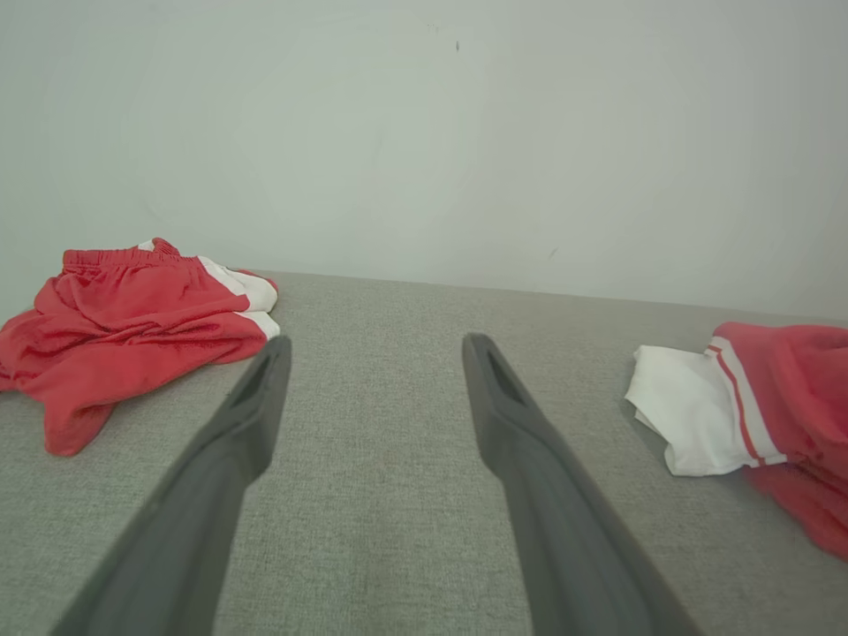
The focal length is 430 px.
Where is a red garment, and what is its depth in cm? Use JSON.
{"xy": [840, 391], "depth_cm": 19.6}
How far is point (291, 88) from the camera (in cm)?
51.7
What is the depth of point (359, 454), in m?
0.238
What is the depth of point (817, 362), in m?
0.214
